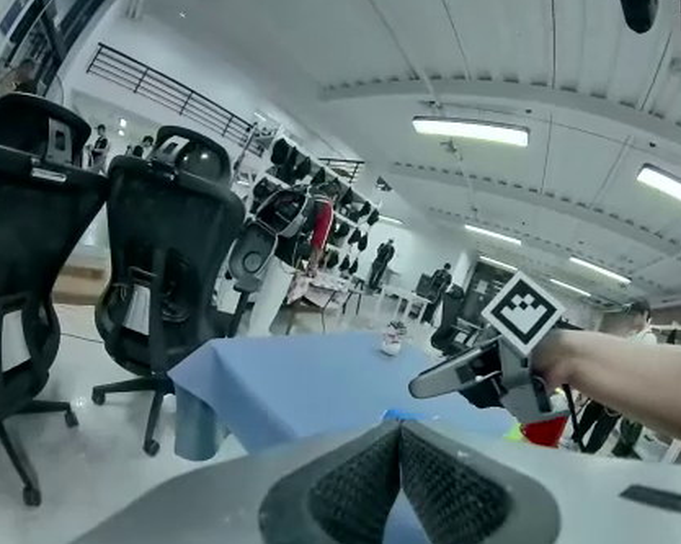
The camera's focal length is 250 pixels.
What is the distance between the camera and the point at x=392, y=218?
17.8ft.
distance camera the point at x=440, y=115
7.8ft.
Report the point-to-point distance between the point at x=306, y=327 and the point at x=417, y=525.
9.4ft.
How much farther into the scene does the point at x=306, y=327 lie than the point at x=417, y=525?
9.1ft.
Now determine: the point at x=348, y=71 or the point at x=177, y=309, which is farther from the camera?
The point at x=348, y=71.
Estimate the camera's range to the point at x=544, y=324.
0.6ft.
